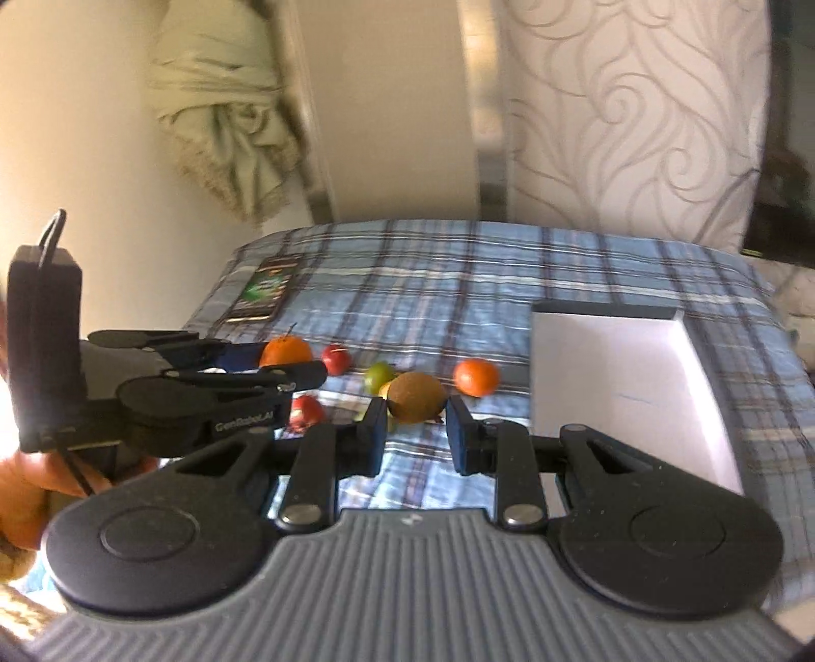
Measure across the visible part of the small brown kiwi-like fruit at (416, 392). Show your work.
Actual span ~ 2.0 cm
Edge pixels: (414, 372), (419, 421)
Apparent span = sqrt((419 - 414)**2 + (421 - 372)**2) = 49 px
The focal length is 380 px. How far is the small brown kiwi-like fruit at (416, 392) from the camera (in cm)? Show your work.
Depth = focal length * actual span / apparent span = 380 * 2.0 / 49 = 15.5 cm
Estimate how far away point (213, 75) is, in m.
0.45
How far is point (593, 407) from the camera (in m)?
0.30
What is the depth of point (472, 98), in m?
0.52
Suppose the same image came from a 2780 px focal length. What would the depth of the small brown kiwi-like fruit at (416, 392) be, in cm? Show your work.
Depth = focal length * actual span / apparent span = 2780 * 2.0 / 49 = 113.5 cm
